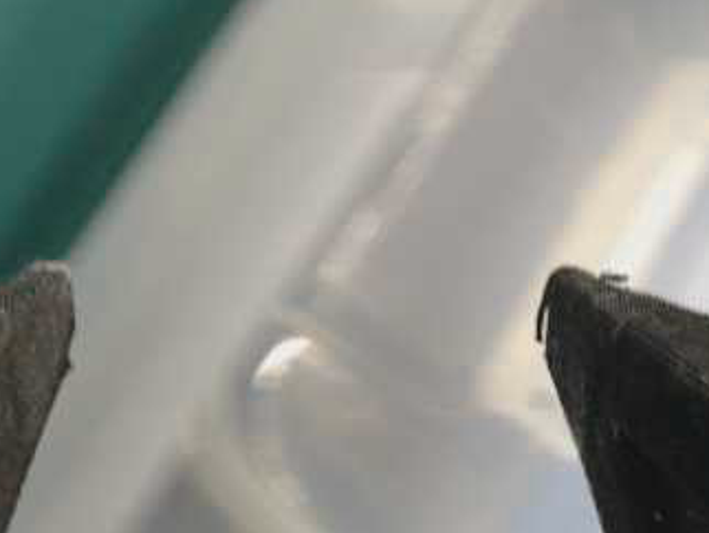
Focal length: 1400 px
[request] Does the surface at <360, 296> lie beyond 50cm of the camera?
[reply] No
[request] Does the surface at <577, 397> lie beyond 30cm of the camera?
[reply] No
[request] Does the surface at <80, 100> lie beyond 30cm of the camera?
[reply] No
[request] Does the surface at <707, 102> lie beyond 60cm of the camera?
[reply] No
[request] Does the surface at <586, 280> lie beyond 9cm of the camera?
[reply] Yes
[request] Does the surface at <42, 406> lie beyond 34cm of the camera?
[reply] No
